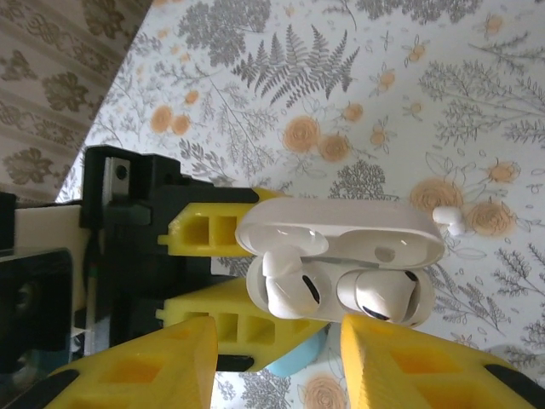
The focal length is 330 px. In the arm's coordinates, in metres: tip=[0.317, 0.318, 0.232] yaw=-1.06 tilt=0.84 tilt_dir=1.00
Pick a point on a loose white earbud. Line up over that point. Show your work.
Loose white earbud: pixel (450, 220)
Going straight down, the gripper lands at: (297, 327)
Gap right in the picture ≈ 0.051 m
Gap up in the picture ≈ 0.067 m
Picture right, in the arm's axes = (cos(yaw), sin(yaw)) = (cos(-1.06), sin(-1.06)) = (0.489, -0.872)
Picture up, in the arm's axes = (-sin(yaw), cos(yaw)) = (0.872, 0.489)
Move = gap right × picture right + gap up × picture up = 0.051 × (0.489, -0.872) + 0.067 × (0.872, 0.489) = (0.083, -0.012) m
Target = tip + move = (0.317, 0.318) + (0.083, -0.012) = (0.400, 0.306) m
Distance to move = √(0.083² + (-0.012)²) = 0.084 m
Lined up before moving (within 0.02 m)? 0.084 ≥ 0.02, so no
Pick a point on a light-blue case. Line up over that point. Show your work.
Light-blue case: pixel (298, 358)
Going straight down, the gripper lands at: (297, 327)
Gap right in the picture ≈ -0.081 m
Gap up in the picture ≈ -0.040 m
Picture right, in the arm's axes = (cos(yaw), sin(yaw)) = (cos(-1.06), sin(-1.06)) = (0.489, -0.872)
Picture up, in the arm's axes = (-sin(yaw), cos(yaw)) = (0.872, 0.489)
Move = gap right × picture right + gap up × picture up = -0.081 × (0.489, -0.872) + (-0.040) × (0.872, 0.489) = (-0.074, 0.051) m
Target = tip + move = (0.317, 0.318) + (-0.074, 0.051) = (0.243, 0.369) m
Distance to move = √((-0.074)² + 0.051²) = 0.090 m
Lined up before moving (within 0.02 m)? 0.090 ≥ 0.02, so no
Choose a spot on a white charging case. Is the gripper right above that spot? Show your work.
White charging case: pixel (341, 256)
Going straight down, the gripper lands at: (297, 327)
Gap right in the picture ≈ 0.015 m
Gap up in the picture ≈ 0.021 m
Picture right, in the arm's axes = (cos(yaw), sin(yaw)) = (cos(-1.06), sin(-1.06)) = (0.489, -0.872)
Picture up, in the arm's axes = (-sin(yaw), cos(yaw)) = (0.872, 0.489)
Move = gap right × picture right + gap up × picture up = 0.015 × (0.489, -0.872) + 0.021 × (0.872, 0.489) = (0.026, -0.003) m
Target = tip + move = (0.317, 0.318) + (0.026, -0.003) = (0.343, 0.315) m
Distance to move = √(0.026² + (-0.003)²) = 0.026 m
Lined up (within 0.02 m)? 0.026 ≥ 0.02, so no
